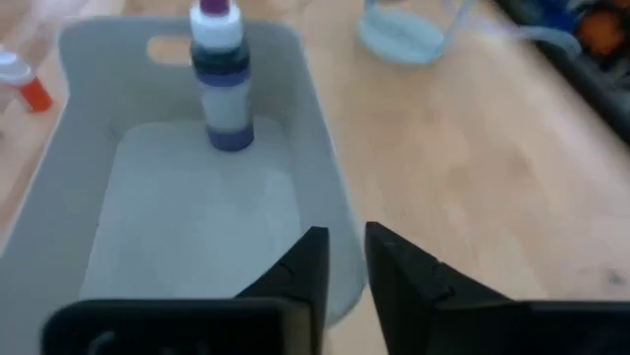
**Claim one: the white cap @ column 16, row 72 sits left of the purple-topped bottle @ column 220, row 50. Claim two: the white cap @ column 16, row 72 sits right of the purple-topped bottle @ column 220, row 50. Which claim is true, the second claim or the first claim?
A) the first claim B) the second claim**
A

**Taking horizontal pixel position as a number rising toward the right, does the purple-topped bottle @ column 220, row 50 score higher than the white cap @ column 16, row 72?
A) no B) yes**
B

